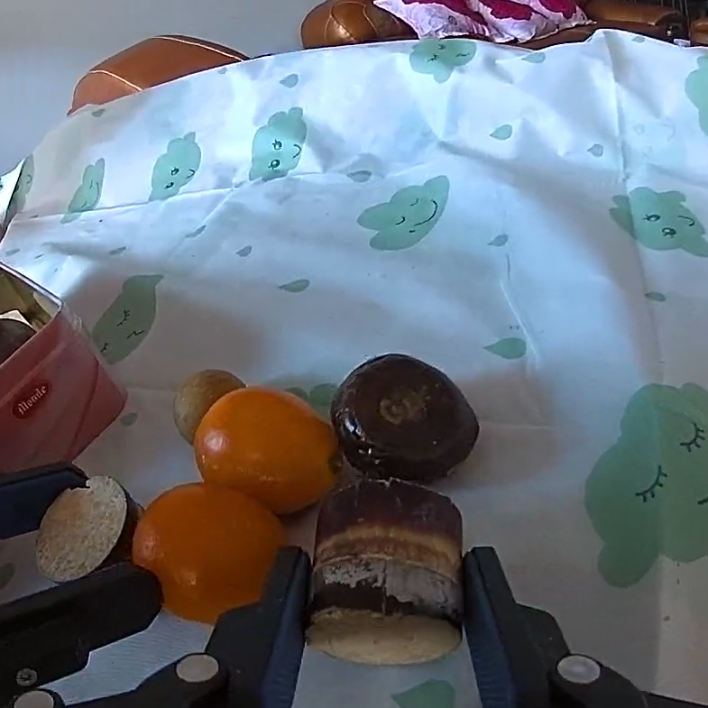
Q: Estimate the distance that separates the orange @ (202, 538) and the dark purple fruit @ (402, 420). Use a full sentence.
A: The vector from the orange @ (202, 538) to the dark purple fruit @ (402, 420) has a length of 5.8 centimetres.
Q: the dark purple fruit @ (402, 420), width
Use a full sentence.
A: A gripper closing on the dark purple fruit @ (402, 420) needs an opening of about 3.6 centimetres.
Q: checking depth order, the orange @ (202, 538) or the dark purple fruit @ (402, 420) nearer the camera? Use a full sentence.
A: Measured from the camera, the closer of the orange @ (202, 538) and the dark purple fruit @ (402, 420) is the orange.
